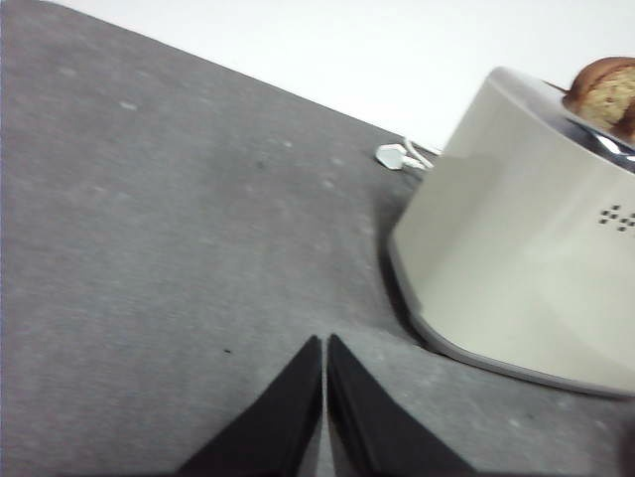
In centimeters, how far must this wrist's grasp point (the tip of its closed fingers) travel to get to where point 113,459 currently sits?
13.3

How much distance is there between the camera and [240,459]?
0.070 meters

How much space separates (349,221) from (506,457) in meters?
0.244

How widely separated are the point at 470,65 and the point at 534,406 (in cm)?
55.2

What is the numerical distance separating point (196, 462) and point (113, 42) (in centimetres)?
64.0

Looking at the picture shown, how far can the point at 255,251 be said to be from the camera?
0.349m

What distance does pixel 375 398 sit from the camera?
0.283 feet

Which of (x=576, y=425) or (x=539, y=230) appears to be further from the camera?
(x=576, y=425)

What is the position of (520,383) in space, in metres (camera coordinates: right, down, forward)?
(0.150, 0.111, 0.348)

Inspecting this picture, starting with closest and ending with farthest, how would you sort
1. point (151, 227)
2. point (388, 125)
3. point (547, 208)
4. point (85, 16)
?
point (547, 208) < point (151, 227) < point (85, 16) < point (388, 125)

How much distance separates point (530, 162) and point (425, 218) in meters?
0.102

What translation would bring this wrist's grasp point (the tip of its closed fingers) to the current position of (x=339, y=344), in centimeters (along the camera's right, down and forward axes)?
(0.3, -0.4, -1.2)

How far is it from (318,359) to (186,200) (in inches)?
11.47

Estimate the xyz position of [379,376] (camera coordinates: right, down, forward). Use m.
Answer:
(0.036, 0.090, 0.295)

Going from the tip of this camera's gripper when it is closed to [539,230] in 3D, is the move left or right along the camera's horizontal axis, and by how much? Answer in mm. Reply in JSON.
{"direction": "right", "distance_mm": 123}

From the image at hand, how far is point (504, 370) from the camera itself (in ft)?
1.073

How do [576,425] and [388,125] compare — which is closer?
[576,425]

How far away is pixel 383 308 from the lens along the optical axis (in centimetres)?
35.5

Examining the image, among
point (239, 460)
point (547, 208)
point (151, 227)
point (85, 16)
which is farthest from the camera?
point (85, 16)

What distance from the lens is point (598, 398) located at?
37.4 centimetres

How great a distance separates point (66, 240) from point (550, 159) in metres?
0.290

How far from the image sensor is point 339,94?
2.368ft

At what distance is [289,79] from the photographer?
0.701 meters

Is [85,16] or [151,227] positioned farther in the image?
[85,16]

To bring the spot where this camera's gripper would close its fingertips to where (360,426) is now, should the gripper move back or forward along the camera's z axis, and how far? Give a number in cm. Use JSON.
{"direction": "back", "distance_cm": 4.6}

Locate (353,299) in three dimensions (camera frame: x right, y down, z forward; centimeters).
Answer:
(2.2, 4.7, 34.9)

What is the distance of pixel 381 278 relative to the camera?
0.388 metres
